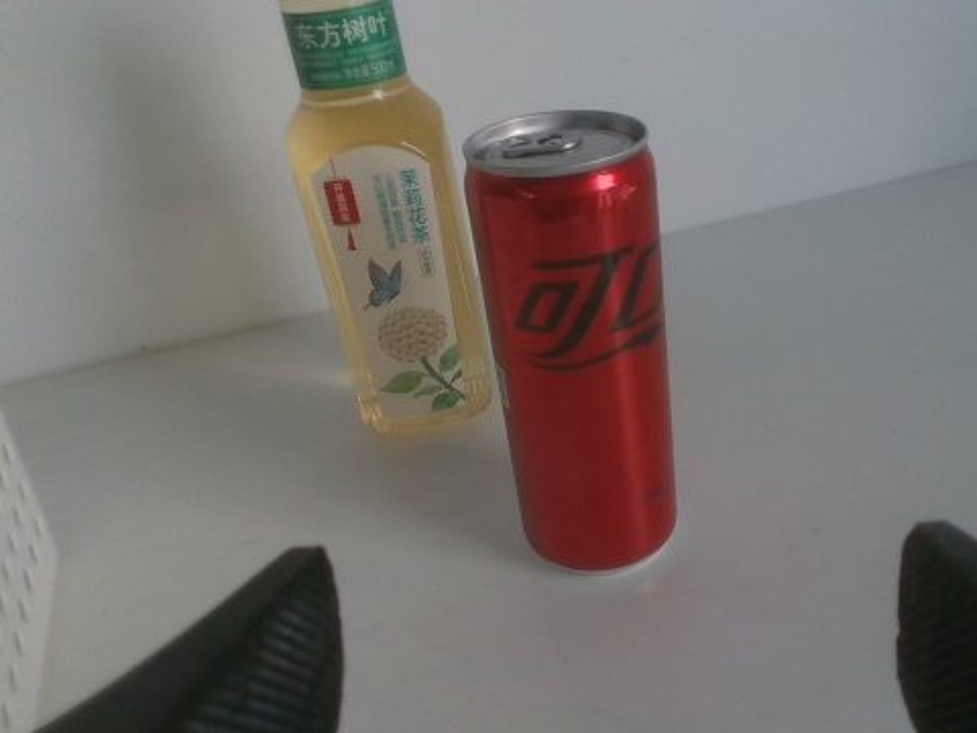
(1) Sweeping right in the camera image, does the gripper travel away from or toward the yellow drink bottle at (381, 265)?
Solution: Away from
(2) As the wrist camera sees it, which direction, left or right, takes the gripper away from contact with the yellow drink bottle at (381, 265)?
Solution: Right
